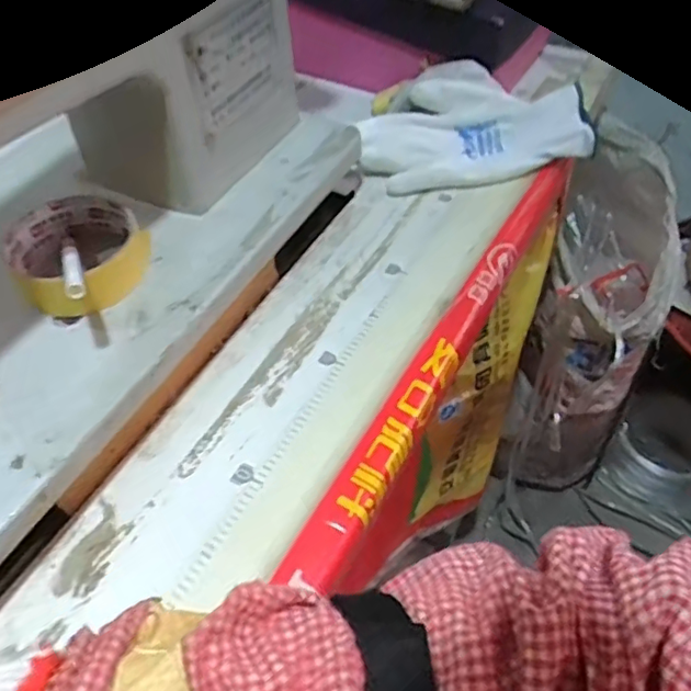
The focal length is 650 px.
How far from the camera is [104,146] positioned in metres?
0.476

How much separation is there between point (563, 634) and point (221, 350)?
0.309 m

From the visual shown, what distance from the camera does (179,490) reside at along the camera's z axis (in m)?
0.379

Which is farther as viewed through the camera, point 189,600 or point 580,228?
point 580,228

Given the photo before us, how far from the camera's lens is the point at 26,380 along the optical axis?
365 mm

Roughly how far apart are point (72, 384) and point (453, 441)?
51.2cm

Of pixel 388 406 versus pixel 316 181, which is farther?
pixel 316 181

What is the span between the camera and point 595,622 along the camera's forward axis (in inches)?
8.16

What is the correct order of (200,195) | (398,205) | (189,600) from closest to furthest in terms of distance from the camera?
(189,600)
(200,195)
(398,205)

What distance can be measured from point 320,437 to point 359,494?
0.045 meters

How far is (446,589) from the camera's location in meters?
0.223

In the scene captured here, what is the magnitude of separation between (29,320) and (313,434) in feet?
0.626

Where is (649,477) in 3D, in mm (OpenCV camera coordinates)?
(559, 243, 1195)

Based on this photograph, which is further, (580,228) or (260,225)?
(580,228)

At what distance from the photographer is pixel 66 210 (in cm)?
42.8

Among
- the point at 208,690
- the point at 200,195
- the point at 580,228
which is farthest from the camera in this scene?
the point at 580,228

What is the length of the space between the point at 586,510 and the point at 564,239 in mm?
676

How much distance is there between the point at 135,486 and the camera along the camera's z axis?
38.0cm

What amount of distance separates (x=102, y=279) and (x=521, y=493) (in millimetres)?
1018

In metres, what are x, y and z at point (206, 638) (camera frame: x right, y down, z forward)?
(-0.043, 0.090, 0.201)

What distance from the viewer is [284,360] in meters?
0.442

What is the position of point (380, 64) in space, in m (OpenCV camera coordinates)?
(0.036, -0.292, 0.675)

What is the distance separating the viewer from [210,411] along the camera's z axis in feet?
1.366
